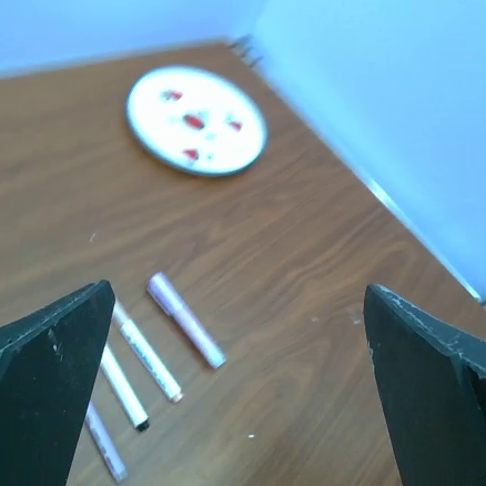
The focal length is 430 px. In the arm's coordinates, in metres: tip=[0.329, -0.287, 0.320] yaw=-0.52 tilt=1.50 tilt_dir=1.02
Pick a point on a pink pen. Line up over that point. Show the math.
Pink pen: at (160, 289)
Going straight down, the gripper lands at: (115, 450)
Gap right in the picture ≈ 0.016 m
Gap up in the picture ≈ 0.153 m
Picture right, in the arm's axes = (cos(yaw), sin(yaw)) = (cos(-0.52), sin(-0.52)) = (0.868, -0.497)
Picture up, in the arm's axes = (-sin(yaw), cos(yaw)) = (0.497, 0.868)
Move = gap right × picture right + gap up × picture up = 0.016 × (0.868, -0.497) + 0.153 × (0.497, 0.868) = (0.090, 0.125) m
Target = tip + move = (0.329, -0.287) + (0.090, 0.125) = (0.419, -0.162) m
Length of the move = √(0.090² + 0.125²) = 0.154 m
Already lined up (within 0.02 m)? 0.154 ≥ 0.02, so no
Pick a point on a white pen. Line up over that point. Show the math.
White pen: at (135, 338)
Going straight down, the gripper lands at: (115, 450)
Gap right in the picture ≈ 0.001 m
Gap up in the picture ≈ 0.099 m
Picture right, in the arm's axes = (cos(yaw), sin(yaw)) = (cos(-0.52), sin(-0.52)) = (0.868, -0.497)
Picture up, in the arm's axes = (-sin(yaw), cos(yaw)) = (0.497, 0.868)
Move = gap right × picture right + gap up × picture up = 0.001 × (0.868, -0.497) + 0.099 × (0.497, 0.868) = (0.050, 0.085) m
Target = tip + move = (0.329, -0.287) + (0.050, 0.085) = (0.379, -0.202) m
Length of the move = √(0.050² + 0.085²) = 0.099 m
Already lined up (within 0.02 m)? 0.099 ≥ 0.02, so no
